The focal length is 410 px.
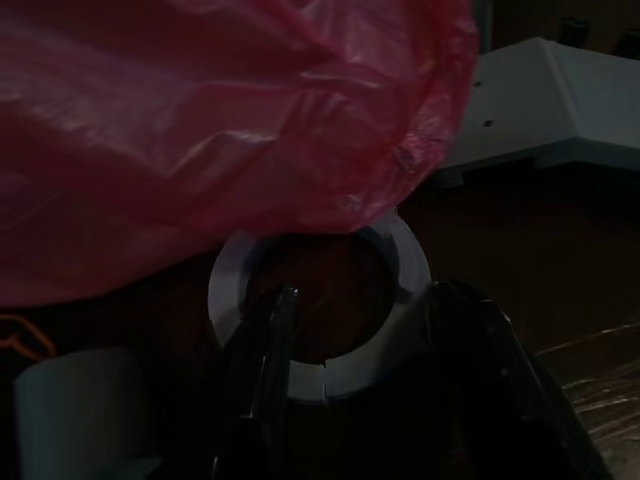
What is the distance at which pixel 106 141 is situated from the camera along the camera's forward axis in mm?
78

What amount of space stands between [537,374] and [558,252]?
64mm

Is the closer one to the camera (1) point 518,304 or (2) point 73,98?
(2) point 73,98

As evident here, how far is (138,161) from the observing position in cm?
8.1

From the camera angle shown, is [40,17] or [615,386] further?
[615,386]

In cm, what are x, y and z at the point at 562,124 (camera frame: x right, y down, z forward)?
(7.1, -3.4, 12.1)

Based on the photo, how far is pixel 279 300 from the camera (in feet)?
0.302

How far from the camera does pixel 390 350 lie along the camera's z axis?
0.100 m

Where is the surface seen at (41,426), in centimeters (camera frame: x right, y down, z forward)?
(-6.2, 4.1, 8.9)

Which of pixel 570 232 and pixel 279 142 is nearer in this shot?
pixel 279 142

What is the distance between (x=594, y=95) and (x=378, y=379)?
109 millimetres

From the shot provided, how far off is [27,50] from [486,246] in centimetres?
12.0

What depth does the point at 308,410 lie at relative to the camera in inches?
4.01

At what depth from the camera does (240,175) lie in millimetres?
90

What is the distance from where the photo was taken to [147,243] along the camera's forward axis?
11.3 cm

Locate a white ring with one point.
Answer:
[385,329]

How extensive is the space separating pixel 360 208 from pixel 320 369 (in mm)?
41

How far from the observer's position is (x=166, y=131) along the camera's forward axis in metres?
0.082
